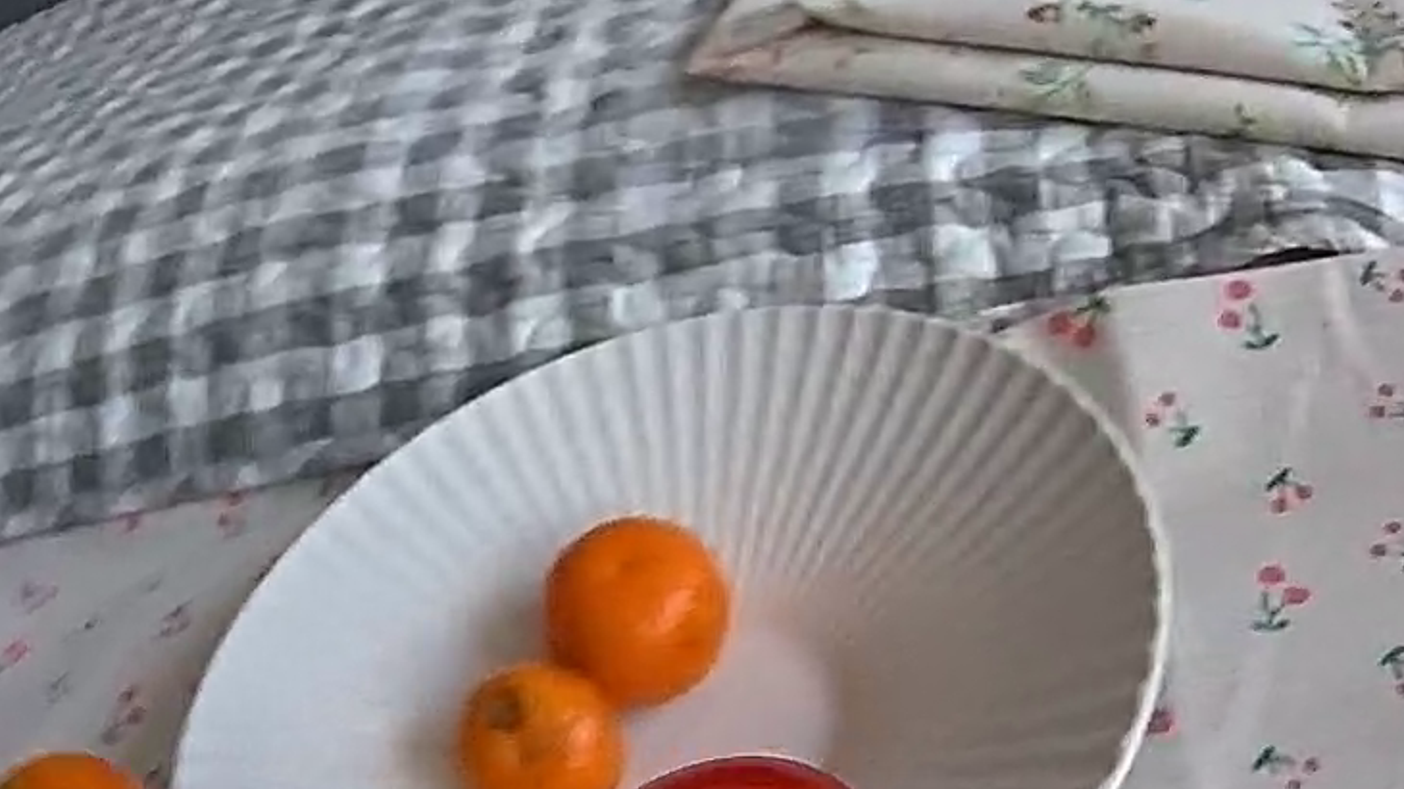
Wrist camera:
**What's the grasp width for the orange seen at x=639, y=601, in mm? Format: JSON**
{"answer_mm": 41}

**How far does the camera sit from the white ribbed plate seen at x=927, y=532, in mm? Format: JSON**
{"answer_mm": 319}

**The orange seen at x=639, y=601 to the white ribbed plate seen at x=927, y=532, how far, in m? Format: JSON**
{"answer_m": 0.066}

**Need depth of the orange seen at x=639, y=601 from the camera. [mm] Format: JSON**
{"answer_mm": 308}

